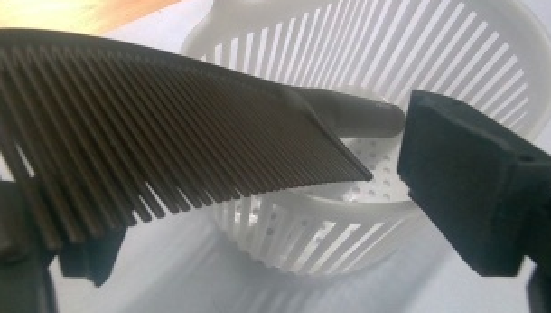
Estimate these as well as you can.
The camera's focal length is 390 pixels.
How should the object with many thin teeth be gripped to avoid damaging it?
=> By its handle, not the teeth
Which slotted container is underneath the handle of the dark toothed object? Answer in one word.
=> Basket
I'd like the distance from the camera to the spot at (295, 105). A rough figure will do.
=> roughly 132 mm
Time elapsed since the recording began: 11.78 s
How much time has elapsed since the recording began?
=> 11.78 s
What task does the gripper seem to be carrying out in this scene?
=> Moving a comb into or out of a basket
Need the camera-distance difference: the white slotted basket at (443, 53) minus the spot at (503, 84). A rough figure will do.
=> roughly 28 mm
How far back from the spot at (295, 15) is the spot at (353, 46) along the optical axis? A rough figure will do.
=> roughly 48 mm
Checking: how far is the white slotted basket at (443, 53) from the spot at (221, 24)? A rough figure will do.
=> roughly 113 mm
